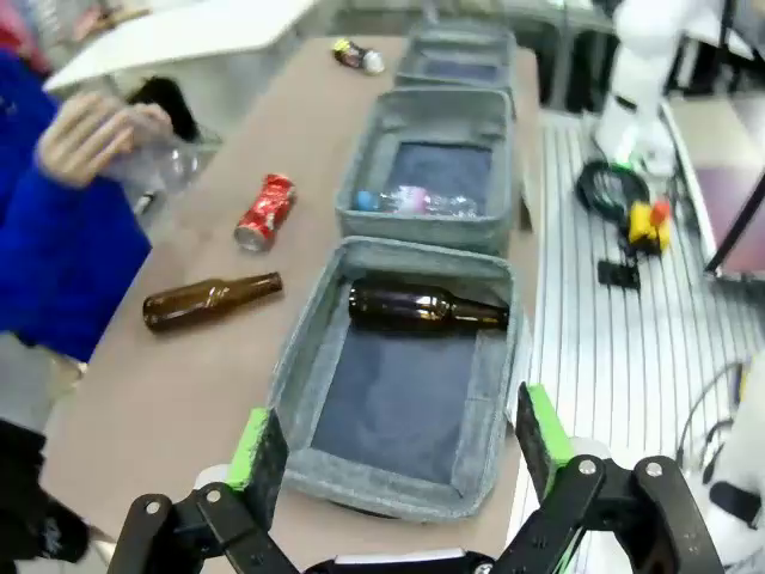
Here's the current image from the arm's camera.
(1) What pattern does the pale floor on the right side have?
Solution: It has thin, dark parallel lines running along it.
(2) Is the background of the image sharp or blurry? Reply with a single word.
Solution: Blurry
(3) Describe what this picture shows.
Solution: A gripper with black and green fingers is over a table holding a row of grey bins, with bottles and cans in and around them, while a person in blue stands at the left.
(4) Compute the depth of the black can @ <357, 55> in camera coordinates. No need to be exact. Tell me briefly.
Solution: From the lens, the black can @ <357, 55> is about 87cm away.
